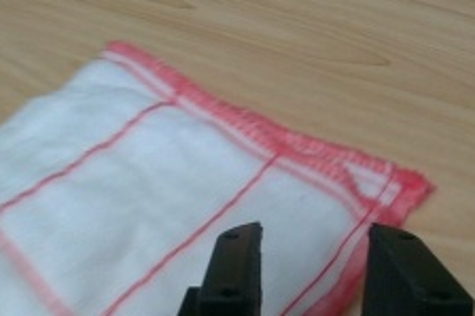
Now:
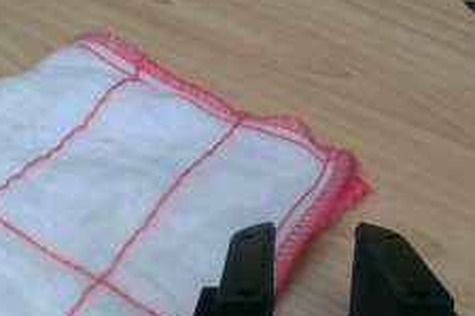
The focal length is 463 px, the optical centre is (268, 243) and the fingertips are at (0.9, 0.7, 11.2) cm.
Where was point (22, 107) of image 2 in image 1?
[53, 126]
